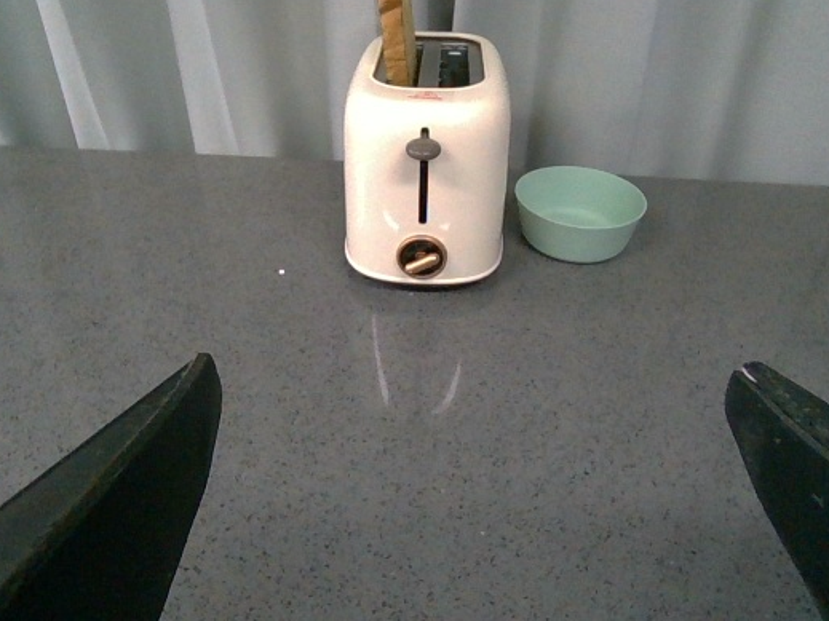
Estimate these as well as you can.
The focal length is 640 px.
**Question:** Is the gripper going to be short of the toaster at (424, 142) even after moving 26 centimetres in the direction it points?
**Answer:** yes

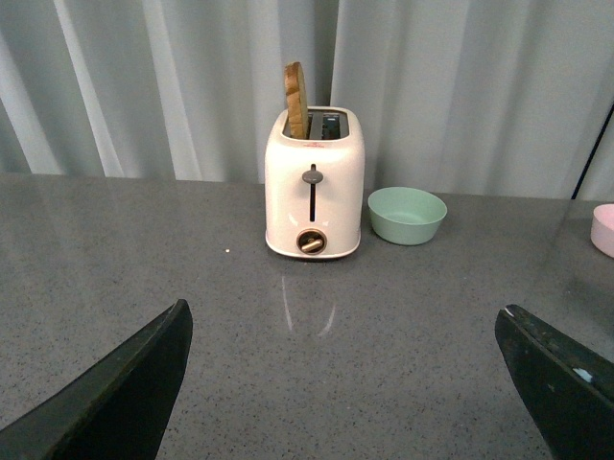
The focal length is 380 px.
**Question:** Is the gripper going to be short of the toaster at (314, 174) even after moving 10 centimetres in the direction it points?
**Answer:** yes

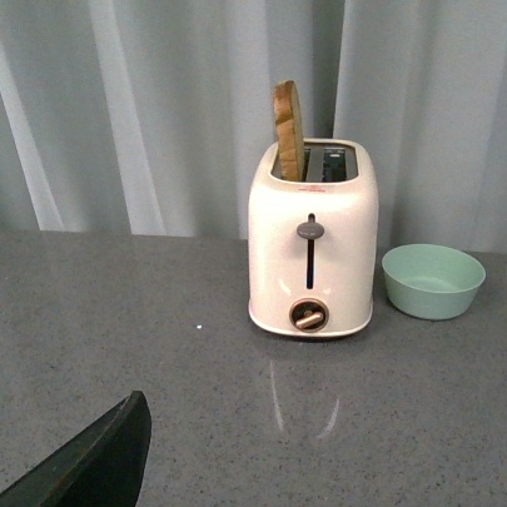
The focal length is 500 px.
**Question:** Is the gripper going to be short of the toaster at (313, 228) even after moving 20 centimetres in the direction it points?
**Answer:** yes

